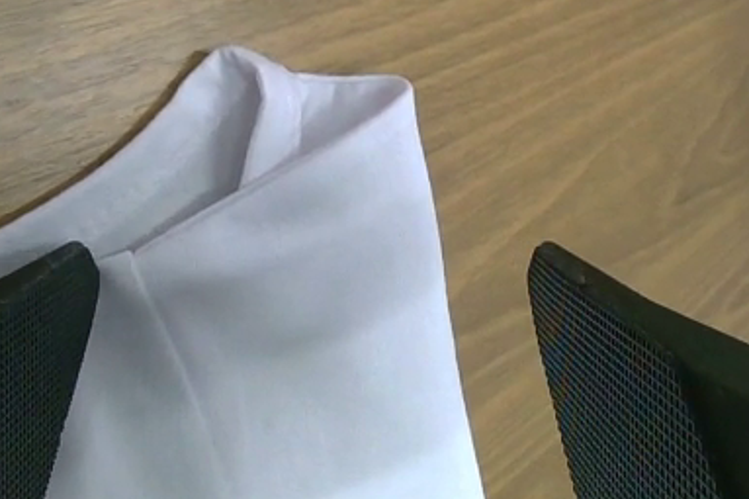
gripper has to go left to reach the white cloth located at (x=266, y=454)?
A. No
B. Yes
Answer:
B. Yes
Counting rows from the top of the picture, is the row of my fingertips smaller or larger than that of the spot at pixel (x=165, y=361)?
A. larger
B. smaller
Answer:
B. smaller
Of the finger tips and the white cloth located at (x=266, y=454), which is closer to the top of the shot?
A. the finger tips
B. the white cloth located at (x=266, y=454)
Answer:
A. the finger tips
